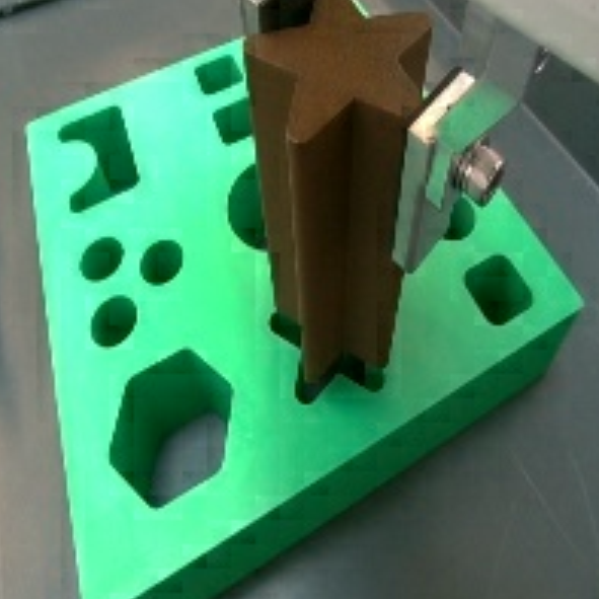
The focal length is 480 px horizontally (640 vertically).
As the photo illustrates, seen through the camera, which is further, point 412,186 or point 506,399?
point 506,399

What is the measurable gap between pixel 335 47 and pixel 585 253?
9.09 inches

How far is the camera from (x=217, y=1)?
0.436 metres

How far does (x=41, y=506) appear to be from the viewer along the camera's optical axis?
24.2 cm

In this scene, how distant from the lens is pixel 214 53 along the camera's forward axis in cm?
31.5

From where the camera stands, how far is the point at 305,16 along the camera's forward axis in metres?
0.141

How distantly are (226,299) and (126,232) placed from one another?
0.066m

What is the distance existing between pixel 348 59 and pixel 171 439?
0.591 feet

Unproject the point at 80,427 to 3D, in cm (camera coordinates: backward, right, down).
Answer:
(-20.4, -9.2, 4.0)

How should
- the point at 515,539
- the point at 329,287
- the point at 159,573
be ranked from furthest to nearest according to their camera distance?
the point at 515,539 → the point at 159,573 → the point at 329,287

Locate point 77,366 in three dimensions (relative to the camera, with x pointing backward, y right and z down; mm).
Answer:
(-216, -99, 22)

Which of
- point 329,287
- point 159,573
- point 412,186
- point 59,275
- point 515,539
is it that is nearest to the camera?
point 412,186

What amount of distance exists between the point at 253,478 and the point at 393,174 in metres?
0.111

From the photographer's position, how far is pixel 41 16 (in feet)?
1.441

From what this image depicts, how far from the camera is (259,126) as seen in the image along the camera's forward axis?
0.141 meters

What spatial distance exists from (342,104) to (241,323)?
120 mm

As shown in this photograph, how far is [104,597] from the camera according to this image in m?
0.174

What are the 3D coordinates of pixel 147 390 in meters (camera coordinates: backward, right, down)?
(-0.222, -0.070, 0.031)

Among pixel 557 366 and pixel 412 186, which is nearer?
pixel 412 186

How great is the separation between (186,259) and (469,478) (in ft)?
0.532

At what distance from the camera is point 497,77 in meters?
0.095

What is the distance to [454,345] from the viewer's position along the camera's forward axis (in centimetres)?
20.9

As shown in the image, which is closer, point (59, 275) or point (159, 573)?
point (159, 573)
